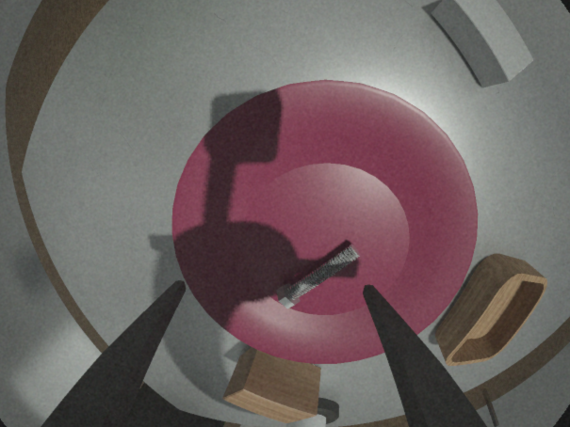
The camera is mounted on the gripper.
From where the picture was taken, the spot at (x=227, y=105) is about 12.2 centimetres away.
The vector from the block near (x=274, y=387) to the spot at (x=314, y=58) has a length of 24.4 centimetres.
The block near (x=274, y=387) lies at roughly 14.5 centimetres from the camera.
The estimated distance from the bolt near (x=316, y=277) to the plate near (x=316, y=203) is 4.7 centimetres.
